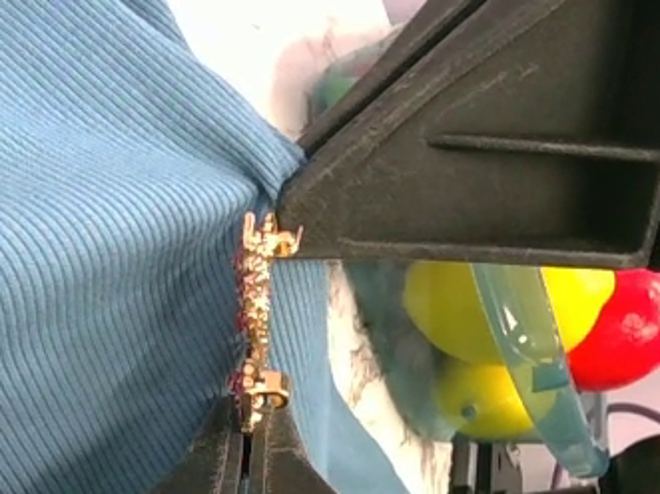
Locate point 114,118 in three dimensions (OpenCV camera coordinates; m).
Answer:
(-0.039, -0.023, 0.143)

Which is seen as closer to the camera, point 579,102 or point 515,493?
point 579,102

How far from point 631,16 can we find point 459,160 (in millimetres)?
46

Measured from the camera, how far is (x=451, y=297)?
34.3cm

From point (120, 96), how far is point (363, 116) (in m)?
0.045

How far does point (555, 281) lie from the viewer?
33.1 centimetres

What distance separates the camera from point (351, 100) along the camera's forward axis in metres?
0.159

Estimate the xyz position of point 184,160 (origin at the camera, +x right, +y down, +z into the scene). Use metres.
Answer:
(-0.026, -0.015, 0.141)

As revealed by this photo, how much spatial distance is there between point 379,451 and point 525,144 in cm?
19.0

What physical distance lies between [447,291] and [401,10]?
315 millimetres

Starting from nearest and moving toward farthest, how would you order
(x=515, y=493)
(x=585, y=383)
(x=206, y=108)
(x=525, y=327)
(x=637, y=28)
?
(x=206, y=108)
(x=637, y=28)
(x=525, y=327)
(x=585, y=383)
(x=515, y=493)

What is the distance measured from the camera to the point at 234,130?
0.144m

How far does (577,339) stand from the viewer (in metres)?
0.342

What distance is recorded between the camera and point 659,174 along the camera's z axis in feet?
0.535

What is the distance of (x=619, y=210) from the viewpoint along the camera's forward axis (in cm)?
17.2

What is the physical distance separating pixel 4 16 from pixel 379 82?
0.071 metres

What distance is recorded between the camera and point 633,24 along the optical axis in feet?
0.540

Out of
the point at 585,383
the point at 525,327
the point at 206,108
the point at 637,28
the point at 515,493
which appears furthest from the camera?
the point at 515,493

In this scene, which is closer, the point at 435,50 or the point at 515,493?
the point at 435,50

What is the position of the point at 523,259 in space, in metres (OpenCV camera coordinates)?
(0.040, 0.003, 0.165)

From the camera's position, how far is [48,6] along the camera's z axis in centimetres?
14.3
